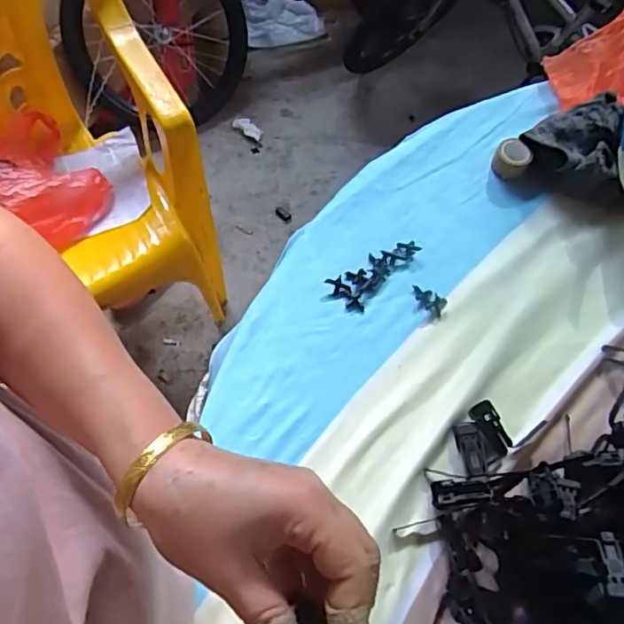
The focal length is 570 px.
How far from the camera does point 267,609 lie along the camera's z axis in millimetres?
233

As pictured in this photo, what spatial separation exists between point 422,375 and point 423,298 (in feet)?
0.257

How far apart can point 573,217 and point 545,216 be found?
29 millimetres

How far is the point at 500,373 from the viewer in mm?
521

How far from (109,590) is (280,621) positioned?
98 millimetres

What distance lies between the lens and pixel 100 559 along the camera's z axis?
10.72 inches

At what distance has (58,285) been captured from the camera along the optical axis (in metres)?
0.308

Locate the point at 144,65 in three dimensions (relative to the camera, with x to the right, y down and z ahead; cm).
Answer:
(-29.3, -43.1, 99.4)

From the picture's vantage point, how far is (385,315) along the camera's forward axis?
1.804 ft

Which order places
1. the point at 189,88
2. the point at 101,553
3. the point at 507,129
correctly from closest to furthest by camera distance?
the point at 101,553
the point at 507,129
the point at 189,88

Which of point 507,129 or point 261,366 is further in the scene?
point 507,129

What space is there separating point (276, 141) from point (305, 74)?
1.038 ft

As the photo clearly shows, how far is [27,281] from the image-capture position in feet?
1.009

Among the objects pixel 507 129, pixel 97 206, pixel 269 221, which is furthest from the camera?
pixel 269 221

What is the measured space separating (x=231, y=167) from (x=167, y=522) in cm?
154.8

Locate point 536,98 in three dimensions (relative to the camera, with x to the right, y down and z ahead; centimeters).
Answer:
(26.8, -25.4, 67.9)

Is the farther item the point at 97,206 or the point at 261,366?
the point at 97,206

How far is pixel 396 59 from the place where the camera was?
6.406ft

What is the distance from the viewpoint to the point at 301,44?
1980 mm

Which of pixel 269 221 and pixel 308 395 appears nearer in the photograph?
pixel 308 395

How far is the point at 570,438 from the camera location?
0.506 meters

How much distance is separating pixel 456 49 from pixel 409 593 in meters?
2.012

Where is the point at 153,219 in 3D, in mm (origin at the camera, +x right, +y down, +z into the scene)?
(-310, -181, 1114)
